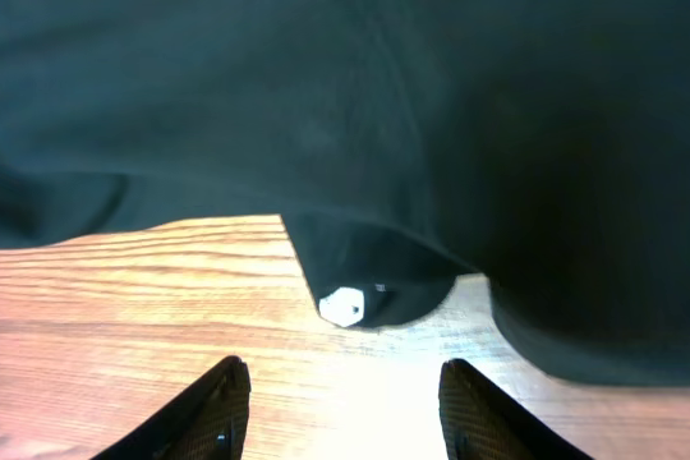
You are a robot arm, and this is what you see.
Identify whether the black garment at <515, 136> is left or right of the gripper in the image.
Right.
Would a 2 inches advance of the TCP along its approach vector fall short of the black garment at <515, 136>?
Yes.
